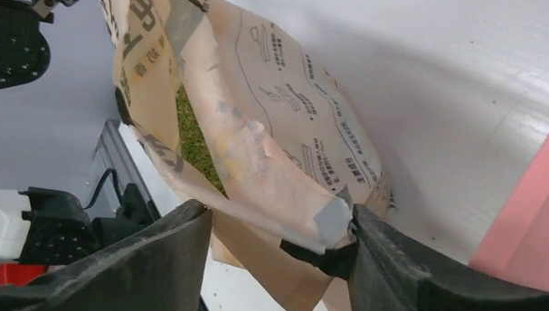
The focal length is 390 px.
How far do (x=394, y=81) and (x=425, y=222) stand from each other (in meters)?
0.102

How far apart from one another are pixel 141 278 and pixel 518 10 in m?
0.247

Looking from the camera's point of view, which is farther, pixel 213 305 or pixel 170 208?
pixel 170 208

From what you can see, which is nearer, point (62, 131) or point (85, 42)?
point (85, 42)

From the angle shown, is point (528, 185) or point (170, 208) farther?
point (170, 208)

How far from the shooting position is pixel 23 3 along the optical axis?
325 millimetres

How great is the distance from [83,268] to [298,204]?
7.1cm

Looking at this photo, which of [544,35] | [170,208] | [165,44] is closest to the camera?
[165,44]

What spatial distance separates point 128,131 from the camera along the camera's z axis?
645 mm

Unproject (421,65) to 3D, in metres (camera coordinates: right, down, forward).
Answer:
(0.100, -0.061, 0.264)

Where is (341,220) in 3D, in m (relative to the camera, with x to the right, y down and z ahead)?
(0.021, 0.021, 0.124)

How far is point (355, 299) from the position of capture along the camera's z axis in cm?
12.4

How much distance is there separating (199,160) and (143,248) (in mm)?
61

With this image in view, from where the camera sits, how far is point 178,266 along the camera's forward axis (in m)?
0.105

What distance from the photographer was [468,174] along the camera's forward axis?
229 mm

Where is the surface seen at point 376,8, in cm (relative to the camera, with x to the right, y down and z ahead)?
(7.9, -11.4, 30.2)

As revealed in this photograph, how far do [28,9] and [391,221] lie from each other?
13.05 inches

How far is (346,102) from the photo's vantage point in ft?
0.850

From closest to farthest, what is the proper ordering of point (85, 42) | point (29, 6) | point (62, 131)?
point (29, 6)
point (85, 42)
point (62, 131)

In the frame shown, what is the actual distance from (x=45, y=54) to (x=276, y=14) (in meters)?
0.217

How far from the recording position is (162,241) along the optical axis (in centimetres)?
10.0

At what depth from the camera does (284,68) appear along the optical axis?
0.751ft

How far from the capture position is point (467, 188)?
0.746 feet
